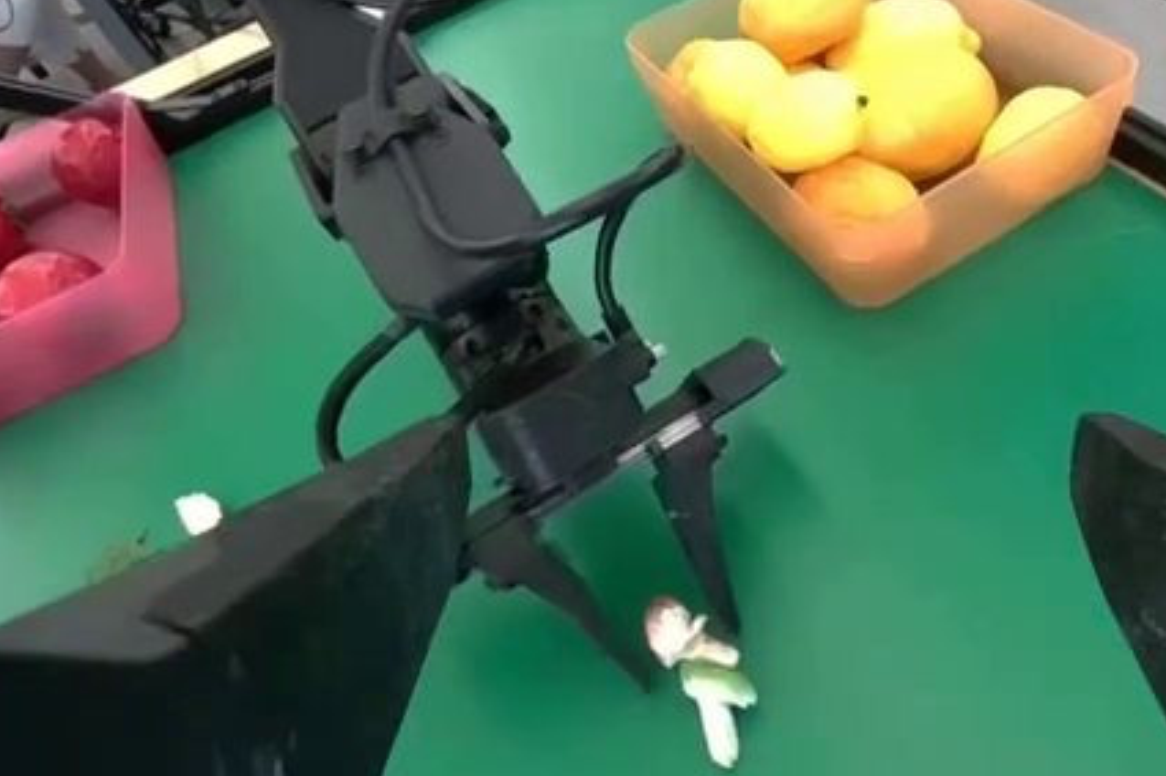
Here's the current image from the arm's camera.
Input: How wide must the gripper open to fit around the round red toy fruit at <86, 154>?
[1] 4.9 cm
[2] 2.3 cm
Output: 1
Input: In terms of depth, which comes first from the camera: the round red toy fruit at <86, 154> or the red basket at <111, 319>?
[1] the round red toy fruit
[2] the red basket
Output: 2
